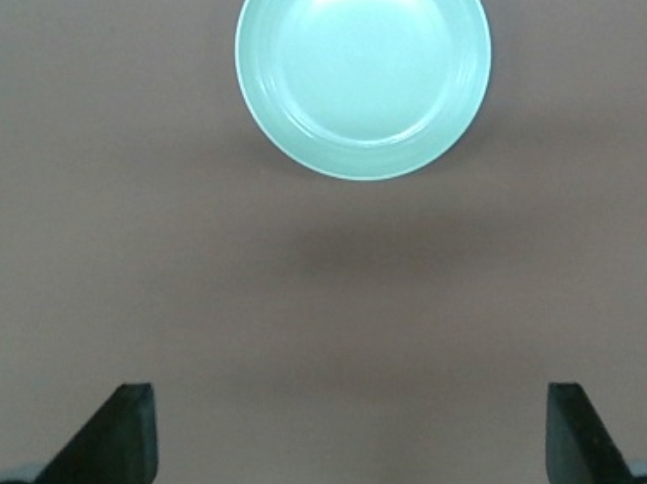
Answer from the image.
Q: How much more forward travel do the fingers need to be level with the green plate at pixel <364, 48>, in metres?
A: 0.380 metres more.
